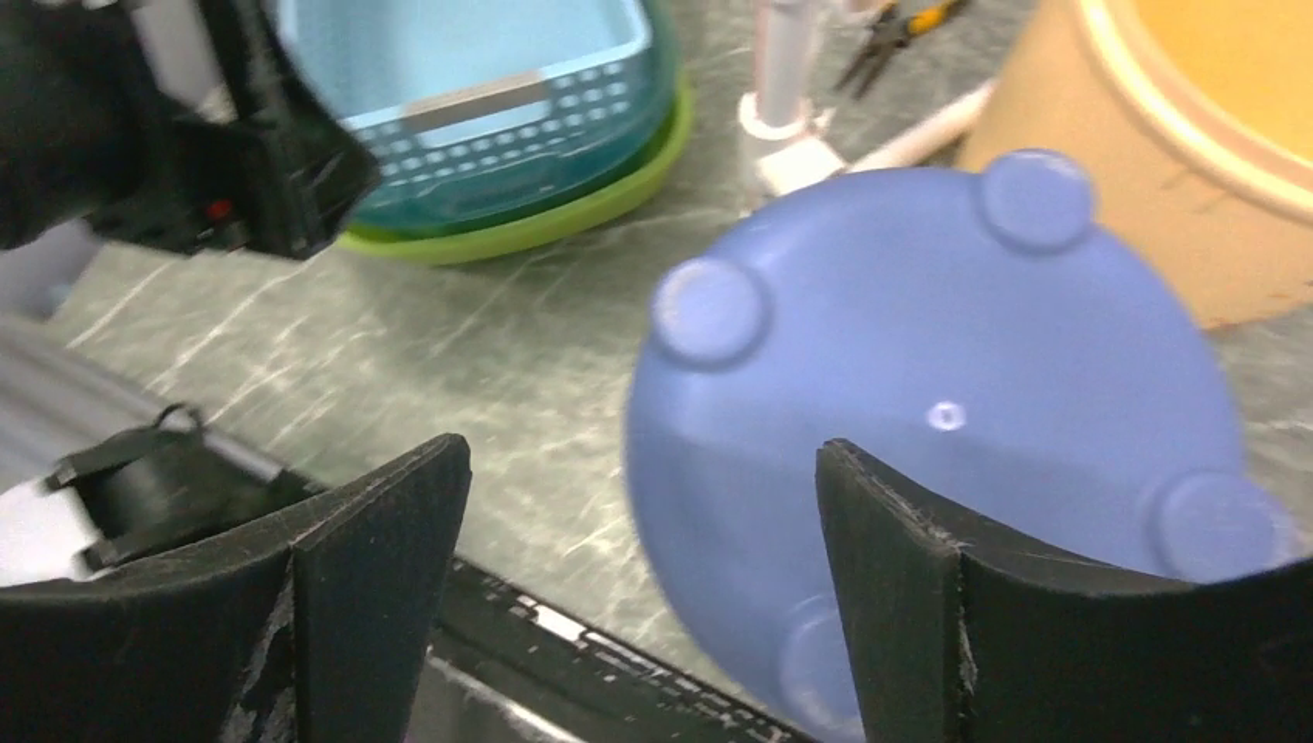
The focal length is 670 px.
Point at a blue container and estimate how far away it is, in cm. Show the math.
Pixel: (918, 316)
Opposite edges: (645, 545), (1184, 314)
Apparent size = sqrt((1184 - 645)^2 + (545 - 314)^2) = 586 px
True size: about 18.0 cm
Distance = focal length * true size / apparent size = 670 * 18.0 / 586 = 20.6 cm
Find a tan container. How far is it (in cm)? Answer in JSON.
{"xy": [1205, 189], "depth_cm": 26.8}
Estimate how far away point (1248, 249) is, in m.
0.285
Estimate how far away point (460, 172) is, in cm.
41.9
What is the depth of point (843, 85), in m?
0.541
